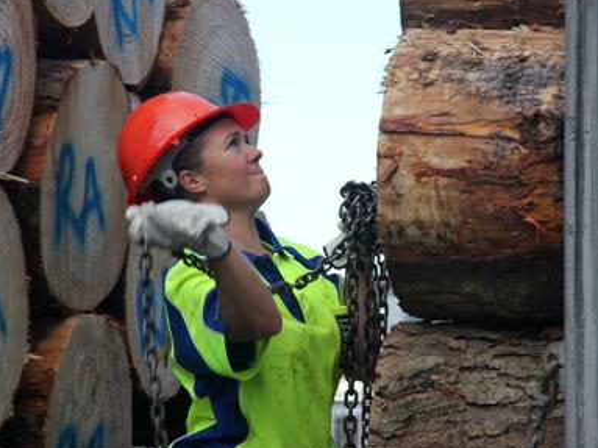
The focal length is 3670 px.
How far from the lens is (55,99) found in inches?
452

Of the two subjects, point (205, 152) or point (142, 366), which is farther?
point (142, 366)

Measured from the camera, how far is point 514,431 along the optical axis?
7818mm

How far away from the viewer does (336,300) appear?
9.74 metres

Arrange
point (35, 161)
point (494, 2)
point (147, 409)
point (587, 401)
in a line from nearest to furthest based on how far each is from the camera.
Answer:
point (587, 401) → point (494, 2) → point (35, 161) → point (147, 409)

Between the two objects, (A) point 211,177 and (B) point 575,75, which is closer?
(B) point 575,75

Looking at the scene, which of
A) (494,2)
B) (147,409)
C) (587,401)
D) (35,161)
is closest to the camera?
(587,401)

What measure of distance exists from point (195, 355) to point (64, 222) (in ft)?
9.30

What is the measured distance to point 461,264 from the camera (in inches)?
311

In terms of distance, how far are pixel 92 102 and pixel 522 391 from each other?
4440 mm

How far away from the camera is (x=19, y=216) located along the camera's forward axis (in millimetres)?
11181

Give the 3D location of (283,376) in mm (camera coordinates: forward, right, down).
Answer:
(8966, -38, 374)

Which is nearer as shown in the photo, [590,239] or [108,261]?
[590,239]

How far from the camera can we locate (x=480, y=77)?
787 cm

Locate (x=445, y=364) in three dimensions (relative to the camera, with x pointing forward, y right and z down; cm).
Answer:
(797, 32, 31)

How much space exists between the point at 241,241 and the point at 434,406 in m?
1.57

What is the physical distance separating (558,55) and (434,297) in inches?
23.5

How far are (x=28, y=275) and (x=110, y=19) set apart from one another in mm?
1439

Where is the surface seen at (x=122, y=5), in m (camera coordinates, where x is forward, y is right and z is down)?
(12.77, -0.61, -0.76)

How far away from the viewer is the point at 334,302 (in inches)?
381

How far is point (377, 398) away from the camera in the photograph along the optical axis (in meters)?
8.01

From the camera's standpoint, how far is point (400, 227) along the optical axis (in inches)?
307

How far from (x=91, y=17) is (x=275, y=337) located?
337 centimetres
